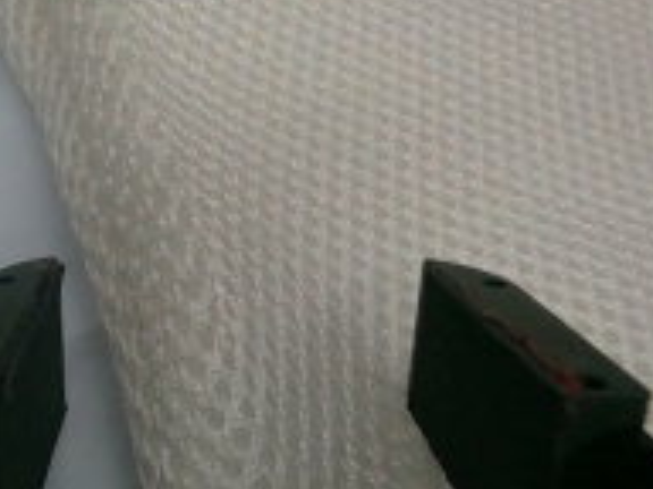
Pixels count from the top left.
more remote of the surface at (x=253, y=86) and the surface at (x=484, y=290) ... The surface at (x=253, y=86)
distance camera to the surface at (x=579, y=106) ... 180 mm
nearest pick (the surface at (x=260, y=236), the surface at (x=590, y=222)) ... The surface at (x=260, y=236)
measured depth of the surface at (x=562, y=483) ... 77 mm
